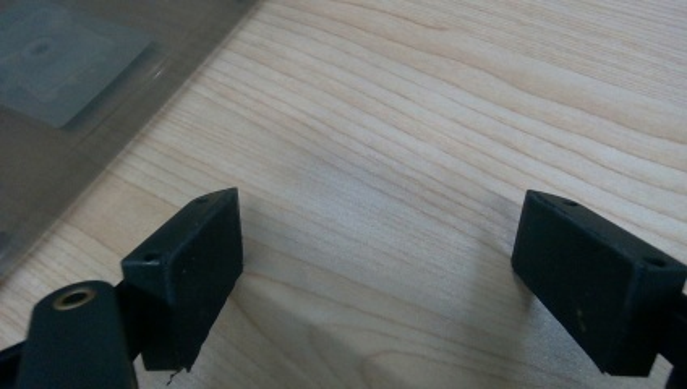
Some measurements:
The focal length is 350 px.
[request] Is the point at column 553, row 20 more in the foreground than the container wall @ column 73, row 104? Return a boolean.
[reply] false
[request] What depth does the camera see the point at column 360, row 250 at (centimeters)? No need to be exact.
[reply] 10
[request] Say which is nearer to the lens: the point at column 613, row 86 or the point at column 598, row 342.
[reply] point at column 598, row 342
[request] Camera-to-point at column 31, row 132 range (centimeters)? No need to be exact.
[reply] 12
